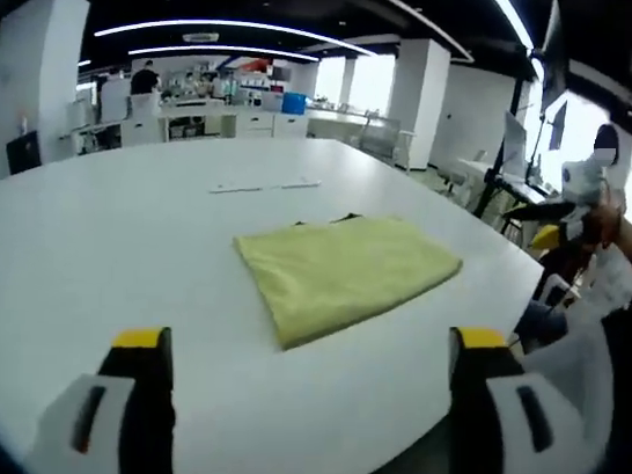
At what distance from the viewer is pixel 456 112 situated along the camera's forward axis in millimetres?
4138

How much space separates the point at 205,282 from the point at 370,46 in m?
6.814

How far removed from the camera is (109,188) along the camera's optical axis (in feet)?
1.512

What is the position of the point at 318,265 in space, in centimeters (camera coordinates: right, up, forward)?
(0.4, -4.3, 36.6)

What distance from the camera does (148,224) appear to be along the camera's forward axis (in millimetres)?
376

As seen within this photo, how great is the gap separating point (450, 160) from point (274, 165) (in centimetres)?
508.5

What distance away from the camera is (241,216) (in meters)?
0.457

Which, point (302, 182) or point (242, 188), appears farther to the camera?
point (302, 182)

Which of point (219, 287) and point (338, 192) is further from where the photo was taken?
point (338, 192)

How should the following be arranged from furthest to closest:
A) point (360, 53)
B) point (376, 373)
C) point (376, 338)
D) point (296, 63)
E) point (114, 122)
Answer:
point (296, 63) → point (360, 53) → point (114, 122) → point (376, 338) → point (376, 373)

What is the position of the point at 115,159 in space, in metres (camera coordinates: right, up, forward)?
(-0.745, 0.281, 0.643)

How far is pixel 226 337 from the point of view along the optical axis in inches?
9.38

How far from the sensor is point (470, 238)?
54.5 cm

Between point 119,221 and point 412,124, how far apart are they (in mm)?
4692

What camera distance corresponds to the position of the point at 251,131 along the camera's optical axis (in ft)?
7.525

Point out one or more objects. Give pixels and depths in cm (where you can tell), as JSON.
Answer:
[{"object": "yellow garment", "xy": [342, 272], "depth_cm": 36.2}, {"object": "white table", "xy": [71, 247]}, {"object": "pale strip", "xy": [263, 186], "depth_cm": 59.2}]

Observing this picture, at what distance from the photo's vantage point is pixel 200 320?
9.78 inches

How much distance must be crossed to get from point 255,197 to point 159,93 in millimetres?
2265
